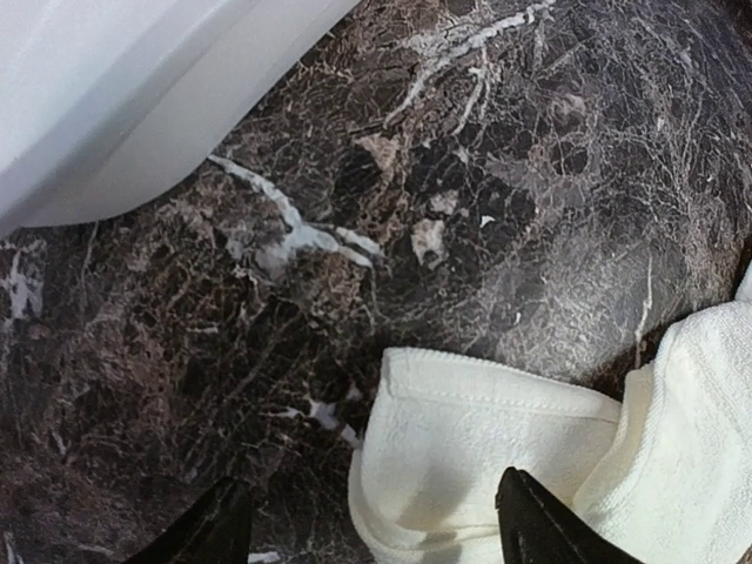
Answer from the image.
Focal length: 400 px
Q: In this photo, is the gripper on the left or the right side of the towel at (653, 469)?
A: Left
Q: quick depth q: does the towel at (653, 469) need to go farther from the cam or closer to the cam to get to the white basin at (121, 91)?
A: Closer
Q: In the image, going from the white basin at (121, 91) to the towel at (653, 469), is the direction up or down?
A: Down
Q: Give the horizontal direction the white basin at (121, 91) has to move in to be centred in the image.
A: Right
